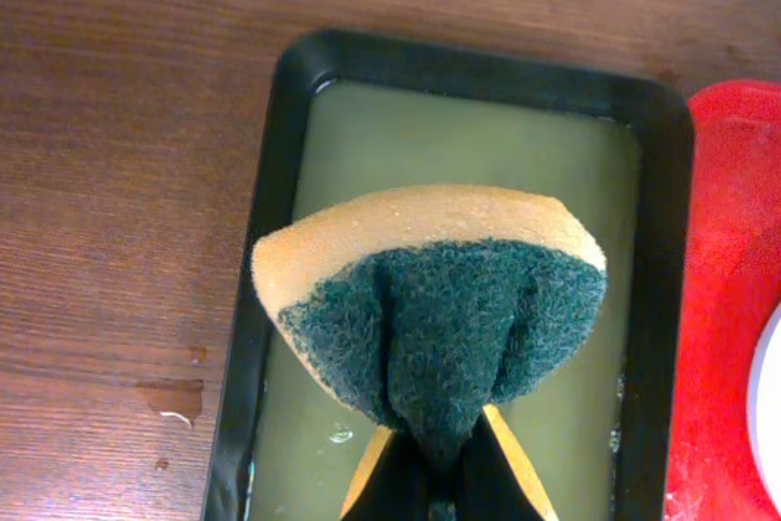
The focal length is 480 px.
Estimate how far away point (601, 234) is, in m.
0.247
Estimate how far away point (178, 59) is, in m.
0.243
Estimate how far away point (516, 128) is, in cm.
24.8
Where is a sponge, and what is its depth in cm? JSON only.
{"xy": [432, 285], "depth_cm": 6.7}
